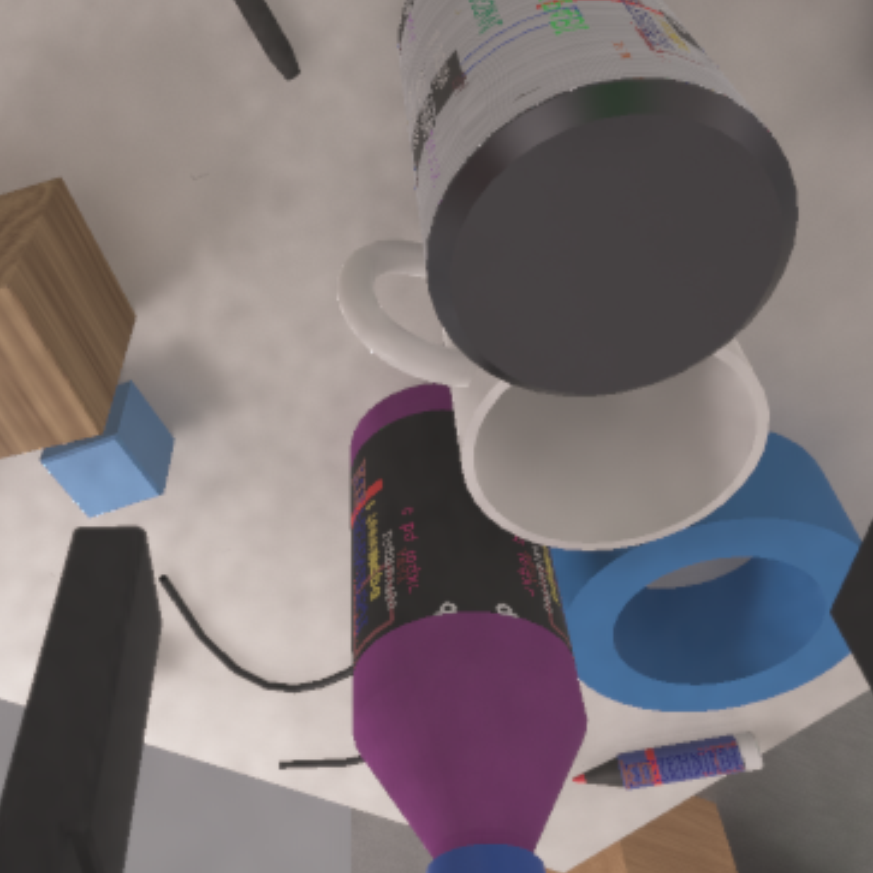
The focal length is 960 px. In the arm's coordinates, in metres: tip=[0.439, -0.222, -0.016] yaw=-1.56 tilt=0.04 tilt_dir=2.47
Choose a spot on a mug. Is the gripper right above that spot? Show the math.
Mug: pixel (575, 443)
Where the gripper would land: (446, 232)
Gap right in the picture ≈ 0.055 m
Gap up in the picture ≈ -0.120 m
Picture right, in the arm's axes = (cos(yaw), sin(yaw)) = (cos(-1.56), sin(-1.56)) = (0.011, -1.000)
Picture up, in the arm's axes = (-sin(yaw), cos(yaw)) = (1.000, 0.011)
Move = gap right × picture right + gap up × picture up = 0.055 × (0.011, -1.000) + (-0.120) × (1.000, 0.011) = (-0.119, -0.056) m
Goal = tip + move = (0.439, -0.222) + (-0.119, -0.056) = (0.320, -0.278) m
Distance to move = √((-0.119)² + (-0.056)²) = 0.132 m
Lined up (within 0.02 m)? 0.132 ≥ 0.02, so no
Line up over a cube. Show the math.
Cube: pixel (116, 458)
Where the gripper would land: (446, 232)
Gap right in the picture ≈ -0.095 m
Gap up in the picture ≈ -0.138 m
Picture right, in the arm's axes = (cos(yaw), sin(yaw)) = (cos(-1.56), sin(-1.56)) = (0.011, -1.000)
Picture up, in the arm's axes = (-sin(yaw), cos(yaw)) = (1.000, 0.011)
Move = gap right × picture right + gap up × picture up = -0.095 × (0.011, -1.000) + (-0.138) × (1.000, 0.011) = (-0.139, 0.093) m
Goal = tip + move = (0.439, -0.222) + (-0.139, 0.093) = (0.300, -0.129) m
Distance to move = √((-0.139)² + 0.093²) = 0.167 m
Lined up to begin with (within 0.02 m)? 0.167 ≥ 0.02, so no
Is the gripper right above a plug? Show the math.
Plug: pixel (251, 3)
Where the gripper would land: (446, 232)
Gap right in the picture ≈ -0.042 m
Gap up in the picture ≈ 0.004 m
Picture right, in the arm's axes = (cos(yaw), sin(yaw)) = (cos(-1.56), sin(-1.56)) = (0.011, -1.000)
Picture up, in the arm's axes = (-sin(yaw), cos(yaw)) = (1.000, 0.011)
Move = gap right × picture right + gap up × picture up = -0.042 × (0.011, -1.000) + 0.004 × (1.000, 0.011) = (0.004, 0.042) m
Goal = tip + move = (0.439, -0.222) + (0.004, 0.042) = (0.443, -0.180) m
Distance to move = √(0.004² + 0.042²) = 0.042 m
Lined up (within 0.02 m)? 0.042 ≥ 0.02, so no
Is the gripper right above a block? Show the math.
Block: pixel (8, 323)
Where the gripper would land: (446, 232)
Gap right in the picture ≈ -0.107 m
Gap up in the picture ≈ -0.061 m
Picture right, in the arm's axes = (cos(yaw), sin(yaw)) = (cos(-1.56), sin(-1.56)) = (0.011, -1.000)
Picture up, in the arm's axes = (-sin(yaw), cos(yaw)) = (1.000, 0.011)
Move = gap right × picture right + gap up × picture up = -0.107 × (0.011, -1.000) + (-0.061) × (1.000, 0.011) = (-0.062, 0.106) m
Goal = tip + move = (0.439, -0.222) + (-0.062, 0.106) = (0.377, -0.116) m
Distance to move = √((-0.062)² + 0.106²) = 0.123 m
Lined up (within 0.02 m)? 0.123 ≥ 0.02, so no
